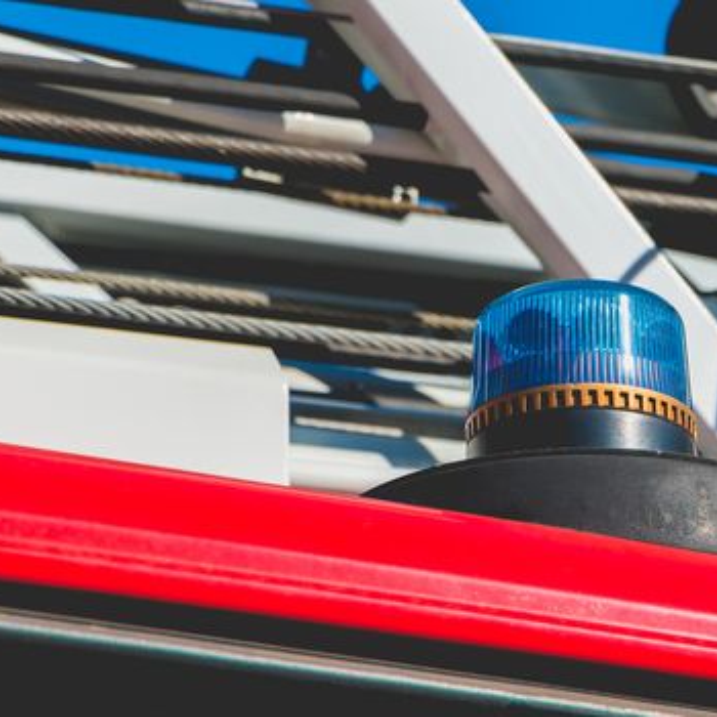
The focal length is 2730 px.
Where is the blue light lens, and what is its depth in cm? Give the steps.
Pixel: (578, 341)
Edge pixels: (474, 343), (683, 339)
Size in the image = sqrt((683 - 474)**2 + (343 - 339)**2) = 209 px
Actual size ~ 13.8 cm
Depth = focal length * actual size / size in the image = 2730 * 13.8 / 209 = 180.3 cm
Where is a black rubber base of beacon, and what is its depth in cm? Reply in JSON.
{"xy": [642, 502], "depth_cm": 167.1}
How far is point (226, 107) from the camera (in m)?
2.561
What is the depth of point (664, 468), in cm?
168.3
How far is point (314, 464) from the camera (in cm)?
229.0
